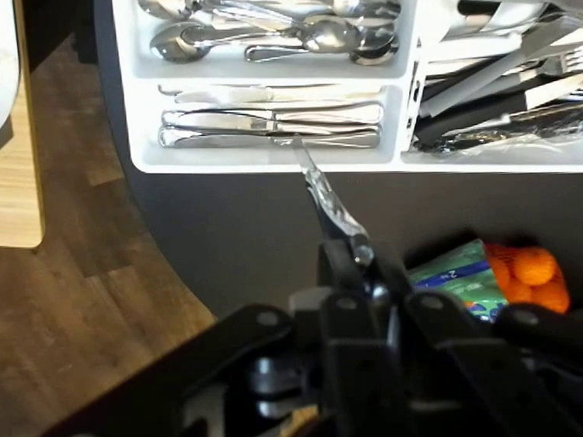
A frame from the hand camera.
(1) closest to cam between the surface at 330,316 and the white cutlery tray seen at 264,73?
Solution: surface at 330,316
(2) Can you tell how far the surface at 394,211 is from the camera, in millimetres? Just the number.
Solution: 693
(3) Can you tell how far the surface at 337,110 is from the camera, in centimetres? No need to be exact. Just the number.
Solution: 61
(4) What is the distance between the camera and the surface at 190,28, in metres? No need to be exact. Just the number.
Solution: 0.55
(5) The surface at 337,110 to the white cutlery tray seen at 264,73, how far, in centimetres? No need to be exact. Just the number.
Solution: 9
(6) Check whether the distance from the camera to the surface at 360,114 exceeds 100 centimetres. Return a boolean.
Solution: false
